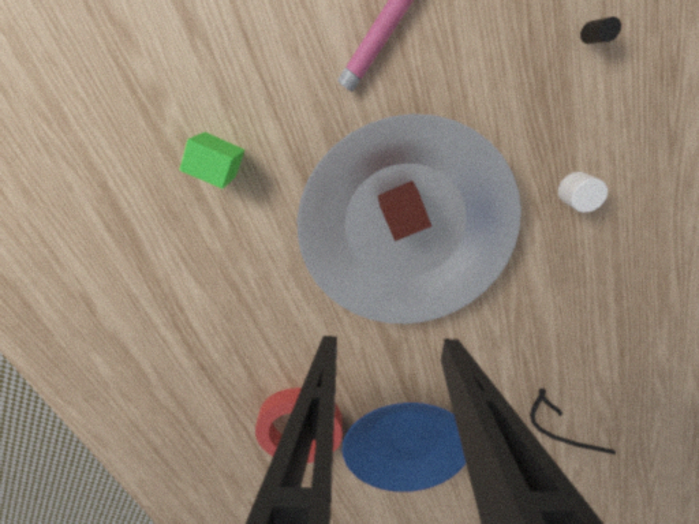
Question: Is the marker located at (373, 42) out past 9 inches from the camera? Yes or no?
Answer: Yes.

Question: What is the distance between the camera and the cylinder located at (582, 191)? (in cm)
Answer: Roughly 35.6 centimeters.

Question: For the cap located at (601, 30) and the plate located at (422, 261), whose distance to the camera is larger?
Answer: The plate.

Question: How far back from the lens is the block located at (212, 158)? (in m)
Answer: Roughly 0.328 meters.

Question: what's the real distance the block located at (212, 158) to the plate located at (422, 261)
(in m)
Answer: Roughly 0.225 meters.

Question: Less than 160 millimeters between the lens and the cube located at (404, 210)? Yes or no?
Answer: No.

